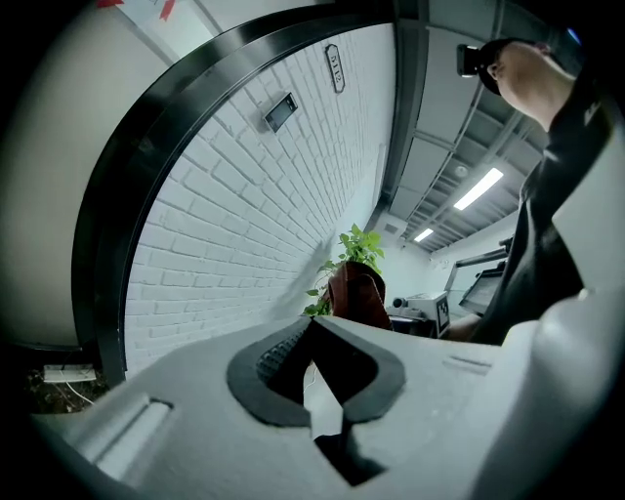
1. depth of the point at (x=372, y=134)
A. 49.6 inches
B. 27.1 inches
A. 49.6 inches
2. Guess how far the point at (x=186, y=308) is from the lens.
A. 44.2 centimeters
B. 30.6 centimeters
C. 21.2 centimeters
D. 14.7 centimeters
A. 44.2 centimeters
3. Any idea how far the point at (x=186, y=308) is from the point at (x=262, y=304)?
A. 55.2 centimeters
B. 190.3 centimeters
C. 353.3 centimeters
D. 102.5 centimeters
A. 55.2 centimeters
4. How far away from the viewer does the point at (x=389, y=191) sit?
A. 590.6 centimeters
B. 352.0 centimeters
B. 352.0 centimeters
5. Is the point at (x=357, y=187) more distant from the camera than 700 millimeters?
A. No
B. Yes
B. Yes
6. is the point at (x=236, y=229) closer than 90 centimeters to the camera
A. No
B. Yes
B. Yes
